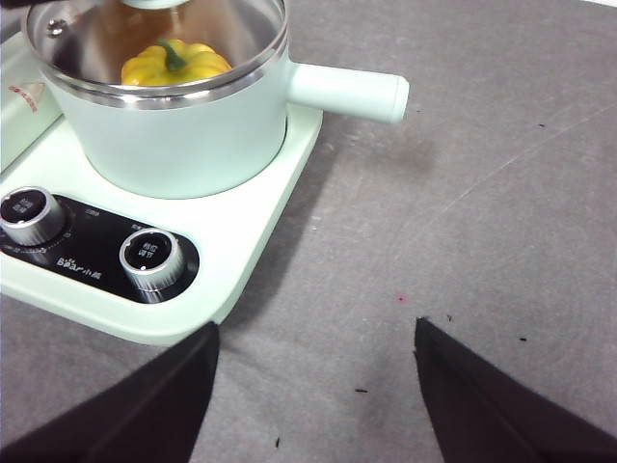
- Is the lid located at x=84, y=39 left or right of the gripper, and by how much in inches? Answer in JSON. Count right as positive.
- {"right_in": -6.1}
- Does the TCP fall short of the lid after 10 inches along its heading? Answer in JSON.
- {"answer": false}
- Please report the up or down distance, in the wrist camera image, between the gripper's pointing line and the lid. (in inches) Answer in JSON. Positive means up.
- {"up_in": 3.4}
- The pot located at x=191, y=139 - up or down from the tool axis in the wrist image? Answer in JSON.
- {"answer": "up"}
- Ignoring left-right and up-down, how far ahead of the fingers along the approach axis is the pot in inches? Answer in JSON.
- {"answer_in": 6.3}
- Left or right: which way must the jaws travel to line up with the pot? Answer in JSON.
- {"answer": "left"}
